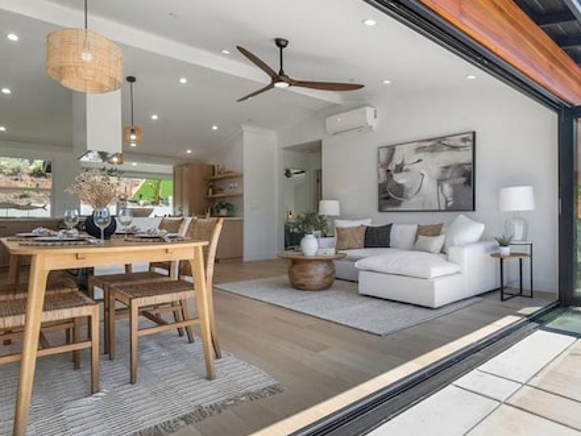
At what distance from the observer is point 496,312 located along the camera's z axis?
346cm

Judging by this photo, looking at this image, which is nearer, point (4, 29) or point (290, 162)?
point (4, 29)

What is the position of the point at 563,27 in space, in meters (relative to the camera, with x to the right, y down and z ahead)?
(2.28, -1.59, 3.15)

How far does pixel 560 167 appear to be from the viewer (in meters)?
3.66

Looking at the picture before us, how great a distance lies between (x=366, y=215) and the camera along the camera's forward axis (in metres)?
6.61

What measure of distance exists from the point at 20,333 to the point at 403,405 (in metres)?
2.09

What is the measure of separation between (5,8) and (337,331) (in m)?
4.29

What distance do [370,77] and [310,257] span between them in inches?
109

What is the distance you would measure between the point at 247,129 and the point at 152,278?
18.5 feet

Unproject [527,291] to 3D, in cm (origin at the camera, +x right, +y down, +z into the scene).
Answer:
(282, 88, 438)

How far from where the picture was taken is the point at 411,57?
4.54 m

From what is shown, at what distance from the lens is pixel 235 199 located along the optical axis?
8321 mm

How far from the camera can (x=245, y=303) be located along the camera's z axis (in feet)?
13.1

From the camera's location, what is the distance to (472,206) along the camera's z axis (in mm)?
5124

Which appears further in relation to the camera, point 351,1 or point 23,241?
point 351,1

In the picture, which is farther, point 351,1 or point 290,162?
point 290,162

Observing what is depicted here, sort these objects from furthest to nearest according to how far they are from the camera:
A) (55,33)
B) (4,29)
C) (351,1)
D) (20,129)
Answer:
(20,129) → (4,29) → (351,1) → (55,33)

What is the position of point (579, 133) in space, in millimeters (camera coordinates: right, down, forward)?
(2803, -814, 3609)

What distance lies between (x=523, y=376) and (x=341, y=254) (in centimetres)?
275

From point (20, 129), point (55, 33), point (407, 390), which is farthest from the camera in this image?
point (20, 129)

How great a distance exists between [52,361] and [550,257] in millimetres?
5075

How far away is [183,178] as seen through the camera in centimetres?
907

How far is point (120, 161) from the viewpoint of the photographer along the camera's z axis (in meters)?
5.36
